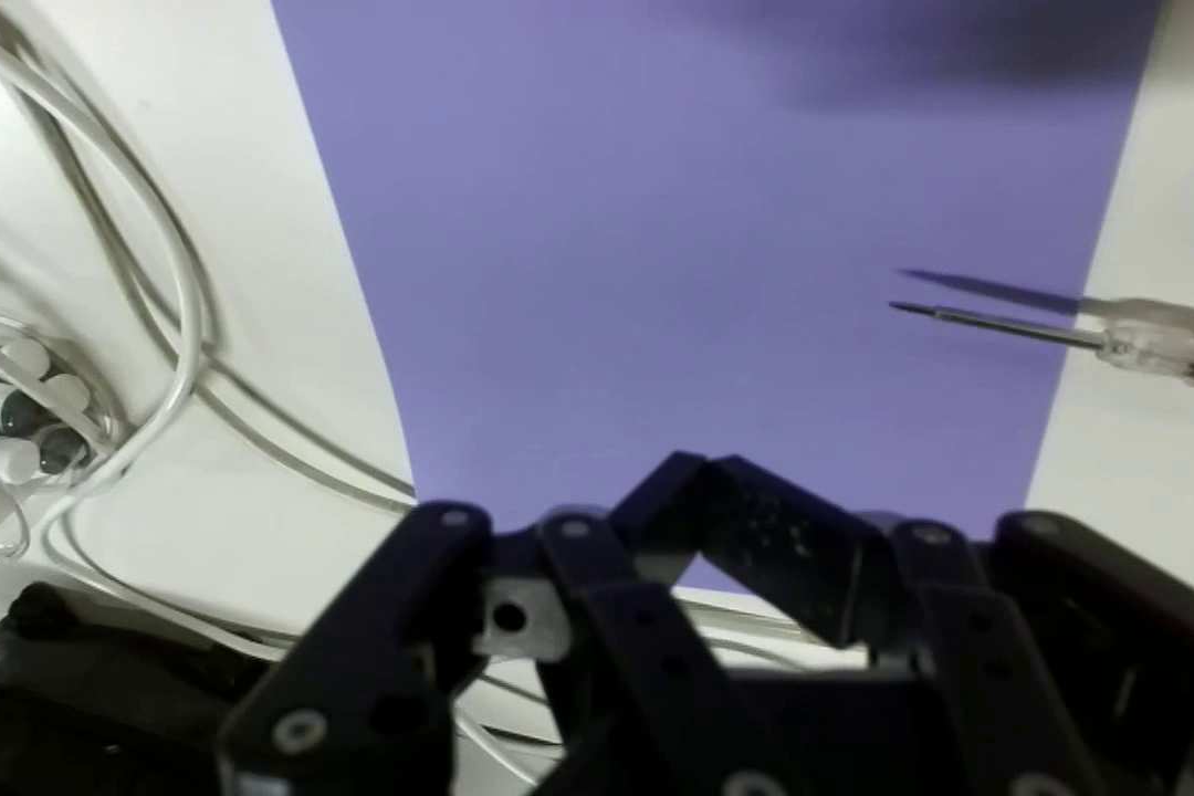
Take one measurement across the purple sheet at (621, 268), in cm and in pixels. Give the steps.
True size: about 25.8 cm
Edges: (358, 268), (1087, 268)
Size in pixels = 1087 - 358 = 729 px
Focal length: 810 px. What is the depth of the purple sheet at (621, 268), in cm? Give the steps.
Distance from the camera = focal length * true size / size in pixels = 810 * 25.8 / 729 = 28.7 cm
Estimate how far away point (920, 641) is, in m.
0.094
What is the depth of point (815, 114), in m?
0.247
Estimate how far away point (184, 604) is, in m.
0.545
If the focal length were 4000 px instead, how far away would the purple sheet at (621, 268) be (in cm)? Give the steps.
Distance from the camera = focal length * true size / size in pixels = 4000 * 25.8 / 729 = 141.6 cm
